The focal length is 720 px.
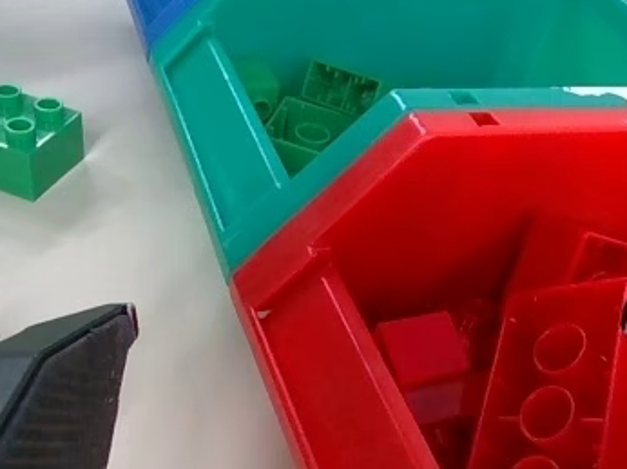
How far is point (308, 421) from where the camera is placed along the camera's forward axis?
15.7 centimetres

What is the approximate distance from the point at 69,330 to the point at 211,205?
125 mm

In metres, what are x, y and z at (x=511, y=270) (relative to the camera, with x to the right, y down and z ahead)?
(0.056, 0.010, 0.201)

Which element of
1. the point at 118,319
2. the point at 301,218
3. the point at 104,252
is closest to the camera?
the point at 118,319

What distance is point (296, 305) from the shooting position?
17.3 cm

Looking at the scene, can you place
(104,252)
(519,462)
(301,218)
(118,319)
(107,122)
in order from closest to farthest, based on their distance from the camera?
(118,319) → (519,462) → (301,218) → (104,252) → (107,122)

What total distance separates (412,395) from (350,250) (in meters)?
0.039

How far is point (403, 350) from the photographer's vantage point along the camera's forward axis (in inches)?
6.50

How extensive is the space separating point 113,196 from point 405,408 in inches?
5.75

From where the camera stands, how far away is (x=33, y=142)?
23.9 centimetres

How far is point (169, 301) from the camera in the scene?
0.215m

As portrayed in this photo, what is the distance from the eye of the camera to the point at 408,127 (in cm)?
16.8

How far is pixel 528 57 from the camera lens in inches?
12.12

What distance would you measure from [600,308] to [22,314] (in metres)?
0.154

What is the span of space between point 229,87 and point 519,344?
123mm

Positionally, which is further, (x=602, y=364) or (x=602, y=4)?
(x=602, y=4)

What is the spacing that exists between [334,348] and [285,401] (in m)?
0.016

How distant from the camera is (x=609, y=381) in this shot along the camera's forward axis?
5.80 inches

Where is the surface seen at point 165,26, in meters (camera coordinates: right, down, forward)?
(-0.054, -0.076, 0.269)

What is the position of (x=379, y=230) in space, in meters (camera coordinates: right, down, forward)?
(0.016, -0.001, 0.177)

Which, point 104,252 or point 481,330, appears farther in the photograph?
point 104,252

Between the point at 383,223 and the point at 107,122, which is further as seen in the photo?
the point at 107,122

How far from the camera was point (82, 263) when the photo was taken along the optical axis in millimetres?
223
